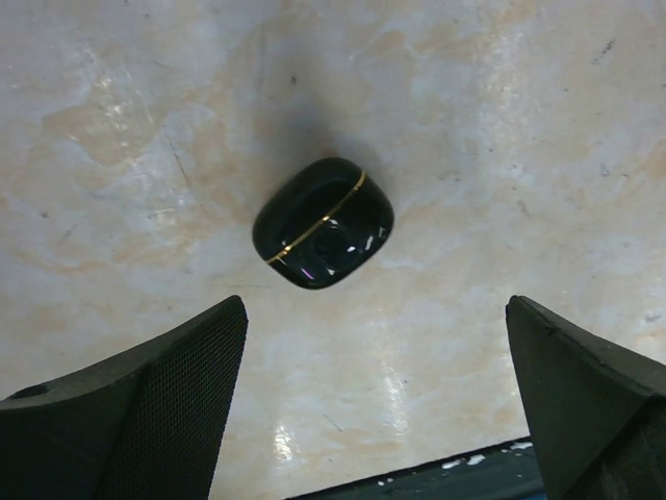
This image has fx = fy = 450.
The distance from the camera to point <519, 319> is 13.1 centimetres.
The range from the camera to point <31, 172> is 17.7 centimetres.
The nearer to the camera, of point <664, 394> and point <183, 74>, is point <664, 394>.
Point <609, 244> sits 21.0 centimetres from the camera.
Straight-line distance, point <519, 319> to point <664, 394>: 6.1 centimetres.
Point <315, 183> lies at roughly 16.6 centimetres from the camera.
